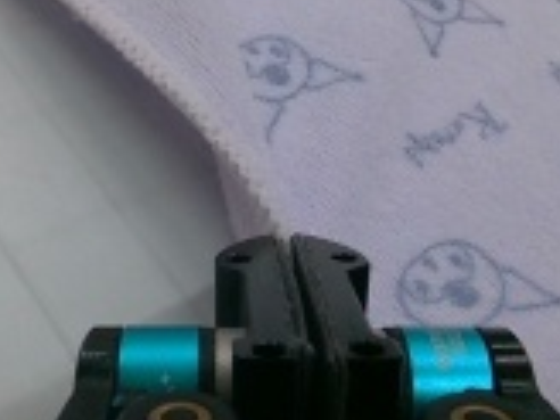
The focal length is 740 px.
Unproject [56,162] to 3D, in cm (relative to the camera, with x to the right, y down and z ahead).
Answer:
(-3.9, -0.8, 12.6)

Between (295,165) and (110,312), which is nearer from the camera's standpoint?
(110,312)

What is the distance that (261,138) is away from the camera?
138 mm

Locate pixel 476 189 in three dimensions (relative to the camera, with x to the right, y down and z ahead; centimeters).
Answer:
(3.8, -0.4, 15.2)

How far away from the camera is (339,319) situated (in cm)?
8.2

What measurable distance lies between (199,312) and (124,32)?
55mm

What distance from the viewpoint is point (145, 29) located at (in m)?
0.14

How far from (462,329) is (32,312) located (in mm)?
61

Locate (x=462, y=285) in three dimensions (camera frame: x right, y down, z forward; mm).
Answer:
(30, 13, 127)

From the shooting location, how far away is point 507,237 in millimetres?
143

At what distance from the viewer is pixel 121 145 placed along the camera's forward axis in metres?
0.13

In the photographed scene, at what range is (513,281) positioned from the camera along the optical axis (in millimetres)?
134

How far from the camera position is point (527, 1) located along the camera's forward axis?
21.0 cm

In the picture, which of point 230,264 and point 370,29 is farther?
point 370,29

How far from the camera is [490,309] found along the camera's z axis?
12.5 centimetres

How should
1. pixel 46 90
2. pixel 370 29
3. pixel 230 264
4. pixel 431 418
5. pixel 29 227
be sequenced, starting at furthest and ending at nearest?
pixel 370 29 > pixel 46 90 > pixel 29 227 > pixel 230 264 > pixel 431 418

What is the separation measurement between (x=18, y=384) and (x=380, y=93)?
10.2cm

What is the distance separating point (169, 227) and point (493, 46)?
0.351ft

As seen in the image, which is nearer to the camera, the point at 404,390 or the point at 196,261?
the point at 404,390

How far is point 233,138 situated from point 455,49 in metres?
0.09

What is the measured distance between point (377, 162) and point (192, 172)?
40 mm

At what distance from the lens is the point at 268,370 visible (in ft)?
0.24

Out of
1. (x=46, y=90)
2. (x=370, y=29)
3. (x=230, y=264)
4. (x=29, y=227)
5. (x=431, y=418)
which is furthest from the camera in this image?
(x=370, y=29)
